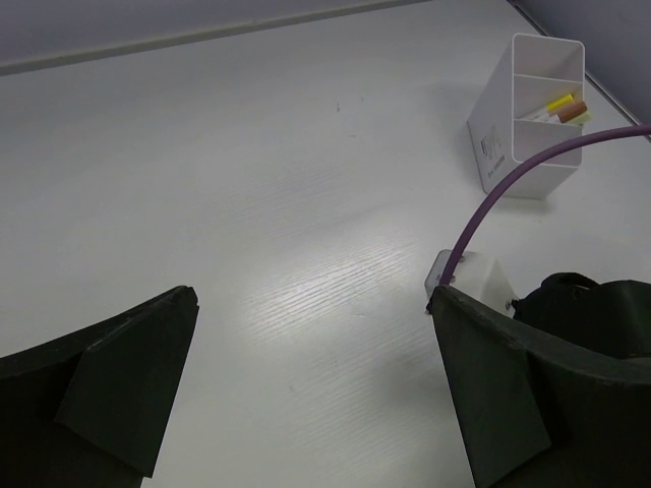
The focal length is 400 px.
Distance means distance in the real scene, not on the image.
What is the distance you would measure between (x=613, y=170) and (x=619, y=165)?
0.018m

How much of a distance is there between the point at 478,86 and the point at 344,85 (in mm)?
220

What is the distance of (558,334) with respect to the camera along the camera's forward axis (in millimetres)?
210

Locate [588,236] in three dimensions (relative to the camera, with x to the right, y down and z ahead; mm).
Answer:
(341, -18, 517)

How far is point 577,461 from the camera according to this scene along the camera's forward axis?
6.7 centimetres

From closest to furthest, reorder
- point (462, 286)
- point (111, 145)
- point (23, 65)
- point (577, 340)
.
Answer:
point (577, 340), point (462, 286), point (111, 145), point (23, 65)

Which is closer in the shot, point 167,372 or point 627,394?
point 627,394

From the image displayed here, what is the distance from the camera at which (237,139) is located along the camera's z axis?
0.509m

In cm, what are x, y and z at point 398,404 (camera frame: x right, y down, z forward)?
(6.8, 15.0, 38.5)

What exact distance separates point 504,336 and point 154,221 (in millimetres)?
421

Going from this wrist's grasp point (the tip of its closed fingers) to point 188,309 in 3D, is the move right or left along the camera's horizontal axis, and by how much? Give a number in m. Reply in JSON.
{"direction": "left", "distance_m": 0.044}

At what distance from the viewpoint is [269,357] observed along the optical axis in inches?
15.29

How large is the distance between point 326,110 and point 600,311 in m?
0.450

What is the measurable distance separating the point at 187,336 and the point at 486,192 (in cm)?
47.4

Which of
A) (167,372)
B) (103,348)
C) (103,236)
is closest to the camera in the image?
(103,348)

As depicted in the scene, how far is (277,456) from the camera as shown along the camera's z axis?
0.349 meters

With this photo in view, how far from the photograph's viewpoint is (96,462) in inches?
3.42

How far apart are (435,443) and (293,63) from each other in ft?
1.751

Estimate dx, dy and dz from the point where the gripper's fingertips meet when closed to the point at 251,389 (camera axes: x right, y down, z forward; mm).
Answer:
(-66, 115, 223)

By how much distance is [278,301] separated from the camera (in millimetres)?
416

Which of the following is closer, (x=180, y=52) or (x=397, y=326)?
(x=397, y=326)

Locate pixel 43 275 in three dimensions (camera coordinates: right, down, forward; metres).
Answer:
(-0.285, 0.025, 0.393)

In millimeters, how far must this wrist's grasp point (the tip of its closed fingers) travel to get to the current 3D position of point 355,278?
294

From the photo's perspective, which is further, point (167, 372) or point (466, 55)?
point (466, 55)

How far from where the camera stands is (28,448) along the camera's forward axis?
68mm

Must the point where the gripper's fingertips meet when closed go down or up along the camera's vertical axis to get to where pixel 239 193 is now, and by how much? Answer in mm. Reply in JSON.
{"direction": "up", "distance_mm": 83}

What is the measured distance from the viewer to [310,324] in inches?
16.11
